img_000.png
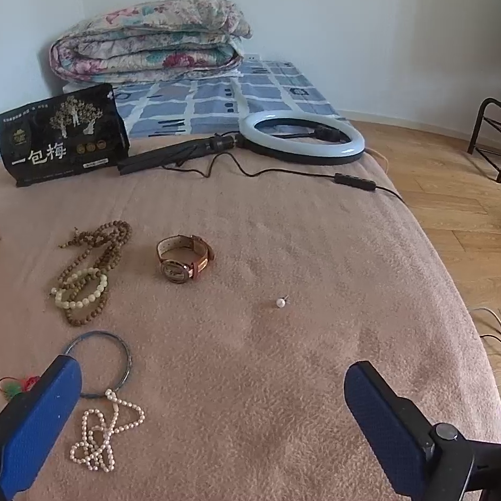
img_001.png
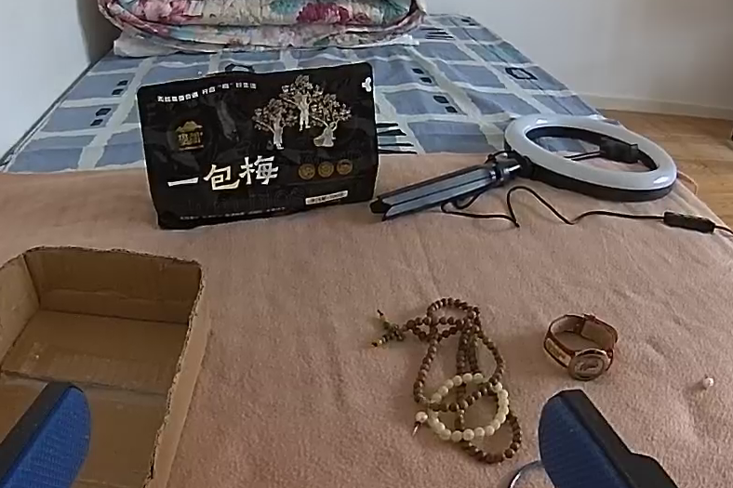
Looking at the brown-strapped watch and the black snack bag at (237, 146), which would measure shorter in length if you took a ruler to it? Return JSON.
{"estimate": "brown-strapped watch"}

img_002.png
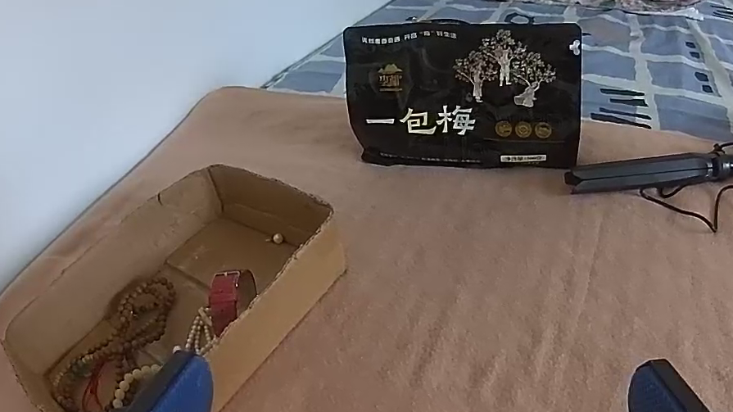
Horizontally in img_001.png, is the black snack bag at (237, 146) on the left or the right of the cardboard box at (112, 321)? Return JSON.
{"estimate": "right"}

